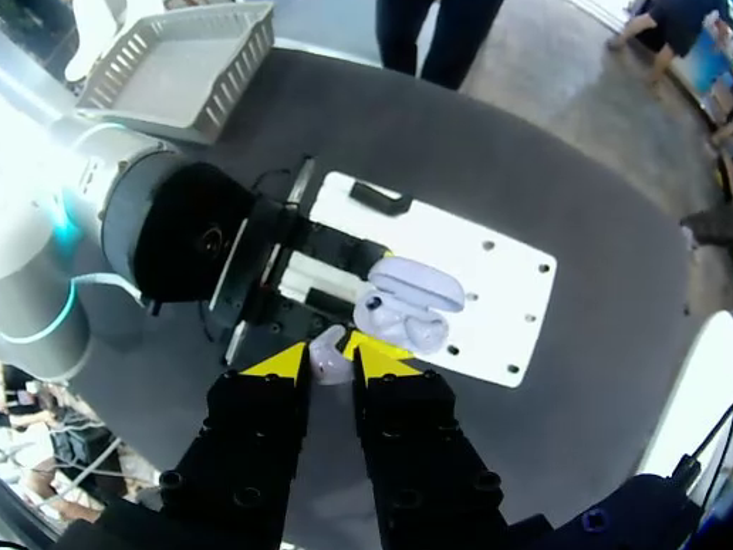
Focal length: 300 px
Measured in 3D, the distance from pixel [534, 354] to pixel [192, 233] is 35 cm.
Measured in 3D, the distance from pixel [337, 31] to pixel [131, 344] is 153 cm.
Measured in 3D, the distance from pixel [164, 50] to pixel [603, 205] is 80 cm.
